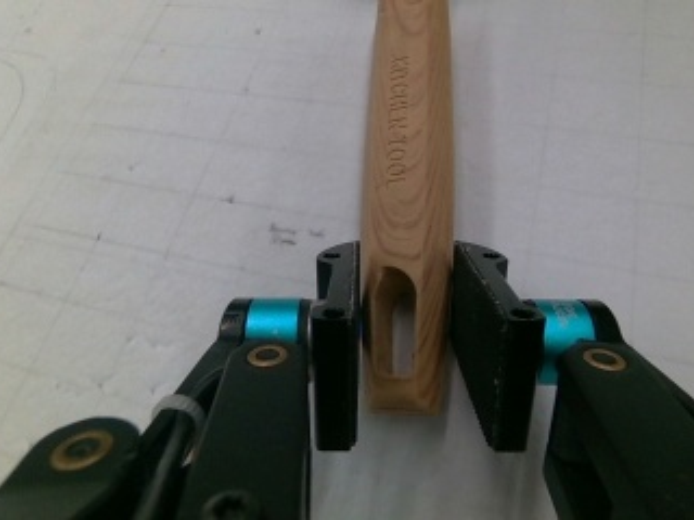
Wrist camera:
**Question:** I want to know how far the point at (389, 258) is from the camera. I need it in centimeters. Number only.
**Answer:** 9.1

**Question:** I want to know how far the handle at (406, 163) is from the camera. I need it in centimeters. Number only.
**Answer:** 9.8

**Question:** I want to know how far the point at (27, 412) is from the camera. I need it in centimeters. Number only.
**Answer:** 12.2

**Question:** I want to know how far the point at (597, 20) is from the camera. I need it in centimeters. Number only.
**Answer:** 14.5

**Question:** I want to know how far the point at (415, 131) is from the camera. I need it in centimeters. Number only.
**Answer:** 10.1

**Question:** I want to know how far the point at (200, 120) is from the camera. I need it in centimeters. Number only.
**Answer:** 15.5

